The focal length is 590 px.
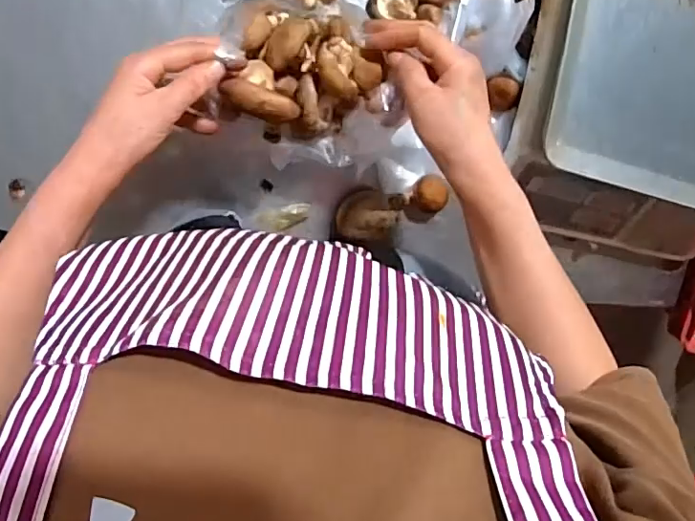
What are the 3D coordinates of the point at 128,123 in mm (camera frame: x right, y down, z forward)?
(-151, -93, 378)

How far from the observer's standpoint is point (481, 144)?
16.47 inches

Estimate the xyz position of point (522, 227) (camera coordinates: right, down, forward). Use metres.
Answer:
(0.131, -0.022, 0.426)

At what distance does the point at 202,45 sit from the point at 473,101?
205 mm

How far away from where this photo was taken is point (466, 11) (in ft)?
1.739

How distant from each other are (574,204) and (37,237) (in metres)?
0.527

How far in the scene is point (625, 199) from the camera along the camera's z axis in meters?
0.594

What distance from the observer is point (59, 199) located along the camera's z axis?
367 millimetres

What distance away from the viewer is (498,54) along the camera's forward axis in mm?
533

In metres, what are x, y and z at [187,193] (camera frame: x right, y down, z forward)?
(-0.167, -0.069, 0.598)

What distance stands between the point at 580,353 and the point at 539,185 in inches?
9.34

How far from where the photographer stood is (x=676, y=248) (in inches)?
26.18

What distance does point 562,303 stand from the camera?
0.422 m

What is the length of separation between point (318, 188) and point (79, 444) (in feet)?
1.499

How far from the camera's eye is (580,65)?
1.660 feet

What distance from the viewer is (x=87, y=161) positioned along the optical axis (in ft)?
1.221
